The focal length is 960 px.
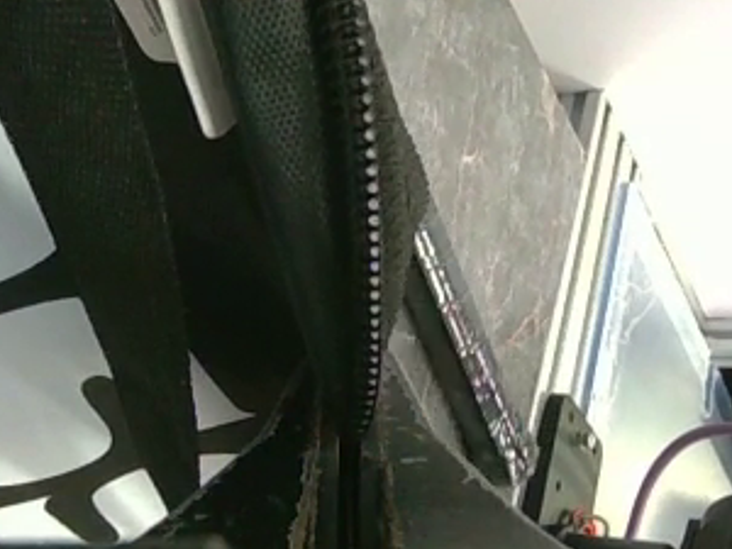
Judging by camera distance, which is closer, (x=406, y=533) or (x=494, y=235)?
(x=406, y=533)

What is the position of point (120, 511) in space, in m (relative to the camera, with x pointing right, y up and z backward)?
(-0.061, -0.059, -0.240)

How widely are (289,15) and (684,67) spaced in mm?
548

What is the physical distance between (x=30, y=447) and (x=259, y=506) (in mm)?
154

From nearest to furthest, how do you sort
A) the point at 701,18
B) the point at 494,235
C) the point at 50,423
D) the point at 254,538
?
the point at 254,538
the point at 50,423
the point at 494,235
the point at 701,18

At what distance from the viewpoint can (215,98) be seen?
9.7cm

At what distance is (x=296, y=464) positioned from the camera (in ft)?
0.33

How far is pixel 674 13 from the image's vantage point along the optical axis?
21.80 inches

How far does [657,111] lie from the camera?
0.63 m

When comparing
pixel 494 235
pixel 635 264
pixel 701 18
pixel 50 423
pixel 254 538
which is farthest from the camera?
pixel 635 264

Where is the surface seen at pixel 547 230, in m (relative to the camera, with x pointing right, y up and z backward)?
(0.101, 0.025, -0.534)

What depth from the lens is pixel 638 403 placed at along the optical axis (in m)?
0.64

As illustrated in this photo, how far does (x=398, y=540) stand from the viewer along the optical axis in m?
0.08

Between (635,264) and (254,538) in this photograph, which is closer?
(254,538)

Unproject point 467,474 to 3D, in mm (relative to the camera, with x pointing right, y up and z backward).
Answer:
(10, -20, -98)

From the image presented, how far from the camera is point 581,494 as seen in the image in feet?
1.72

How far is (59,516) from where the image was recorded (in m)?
0.23

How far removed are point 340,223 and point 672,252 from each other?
701mm

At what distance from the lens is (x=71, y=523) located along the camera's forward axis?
0.769 feet

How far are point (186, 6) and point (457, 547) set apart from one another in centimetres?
5.6

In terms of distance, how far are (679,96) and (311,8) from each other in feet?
1.86

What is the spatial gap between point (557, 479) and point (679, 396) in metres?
0.27
